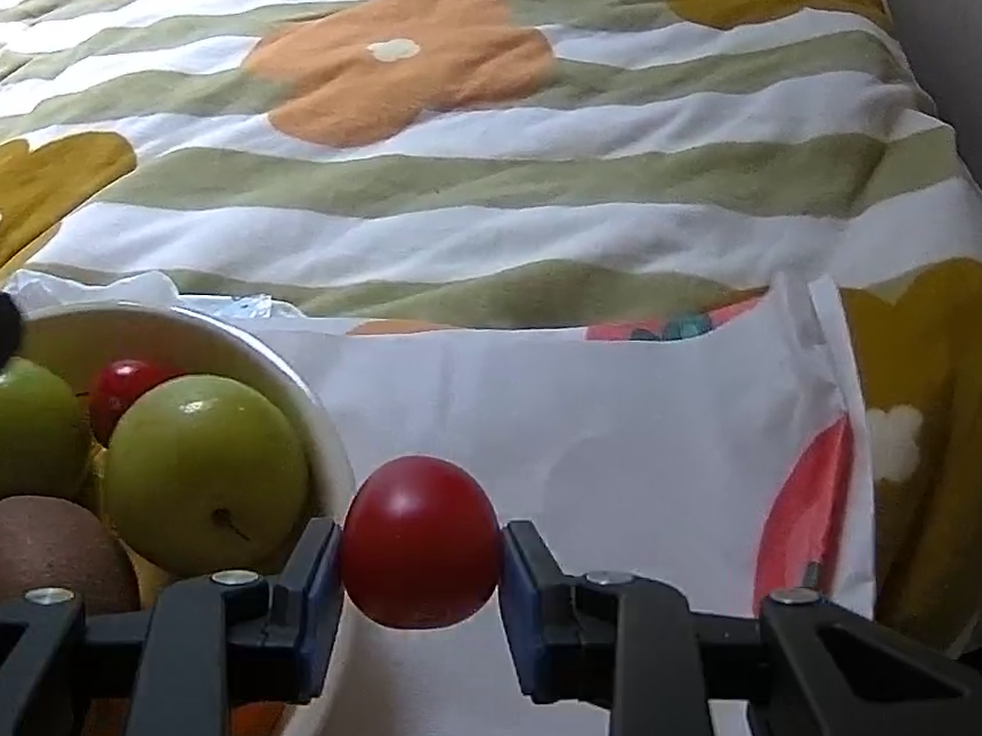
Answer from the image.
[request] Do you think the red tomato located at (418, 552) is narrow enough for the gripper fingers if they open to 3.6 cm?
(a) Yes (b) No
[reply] (a) Yes
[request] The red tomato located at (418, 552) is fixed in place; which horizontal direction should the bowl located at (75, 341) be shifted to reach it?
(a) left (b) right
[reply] (b) right
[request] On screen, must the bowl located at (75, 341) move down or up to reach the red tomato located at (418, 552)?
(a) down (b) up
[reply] (a) down
